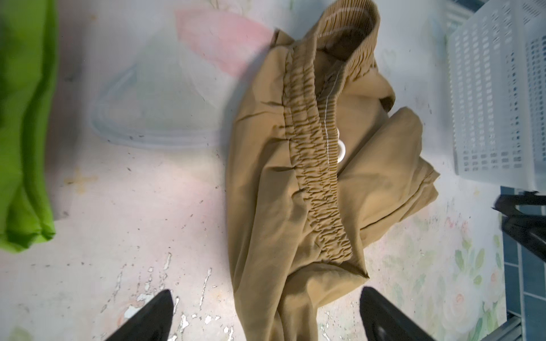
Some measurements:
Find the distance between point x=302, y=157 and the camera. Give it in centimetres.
20.0 centimetres
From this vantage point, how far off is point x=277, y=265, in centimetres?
17.6 centimetres
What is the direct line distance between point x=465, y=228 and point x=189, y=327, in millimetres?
566 millimetres
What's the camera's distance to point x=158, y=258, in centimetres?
19.8 centimetres
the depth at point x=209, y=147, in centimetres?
21.8 centimetres
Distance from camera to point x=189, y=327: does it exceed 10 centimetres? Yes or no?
yes
